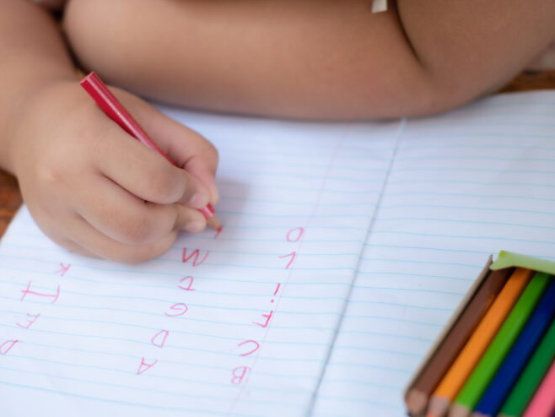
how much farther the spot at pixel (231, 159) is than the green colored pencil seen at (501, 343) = 0.123 metres
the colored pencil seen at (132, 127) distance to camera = 0.339 metres
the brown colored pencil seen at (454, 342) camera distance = 0.270 metres
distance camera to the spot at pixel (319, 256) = 0.341 metres
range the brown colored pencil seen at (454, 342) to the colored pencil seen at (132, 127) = 0.144 metres
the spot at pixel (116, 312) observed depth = 0.335 metres
